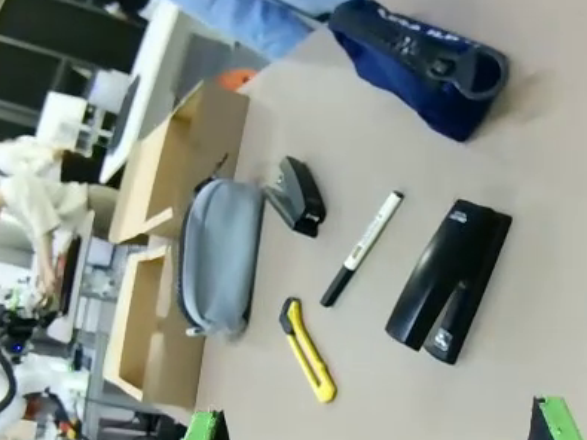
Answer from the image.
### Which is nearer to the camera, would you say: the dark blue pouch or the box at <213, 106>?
That would be the dark blue pouch.

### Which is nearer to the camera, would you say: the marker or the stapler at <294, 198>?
That would be the marker.

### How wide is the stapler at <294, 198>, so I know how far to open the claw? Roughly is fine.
Roughly 2 inches.

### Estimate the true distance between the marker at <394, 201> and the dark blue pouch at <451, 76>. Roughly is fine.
6 inches

